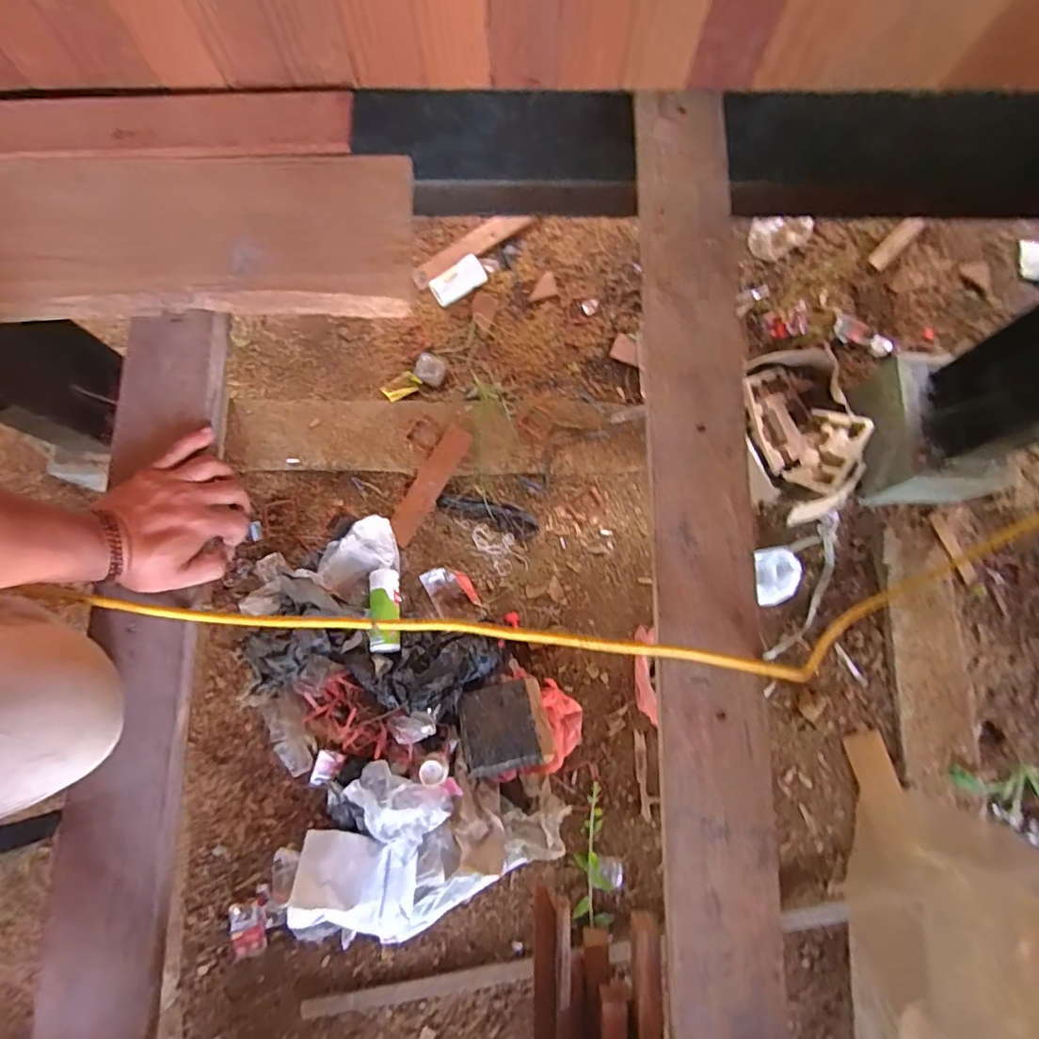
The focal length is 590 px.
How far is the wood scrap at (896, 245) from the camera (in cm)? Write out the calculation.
Edge pixels: (919, 218), (872, 268)
Physical size ≈ 17.4 cm
Size in pixels = sqrt((919 - 872)^2 + (268 - 218)^2) = 69 px
Depth = focal length * physical size / size in pixels = 590 * 17.4 / 69 = 148.8 cm
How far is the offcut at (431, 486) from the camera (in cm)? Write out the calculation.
Edge pixels: (463, 427), (396, 541)
Physical size ≈ 32.5 cm
Size in pixels = sqrt((463 - 396)^2 + (541 - 427)^2) = 132 px
Depth = focal length * physical size / size in pixels = 590 * 32.5 / 132 = 145.3 cm
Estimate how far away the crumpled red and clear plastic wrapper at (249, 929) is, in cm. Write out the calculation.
Edge pixels: (245, 901), (250, 957)
Physical size ≈ 11.6 cm
Size in pixels = sqrt((250 - 245)^2 + (957 - 901)^2) = 56 px
Depth = focal length * physical size / size in pixels = 590 * 11.6 / 56 = 122.2 cm
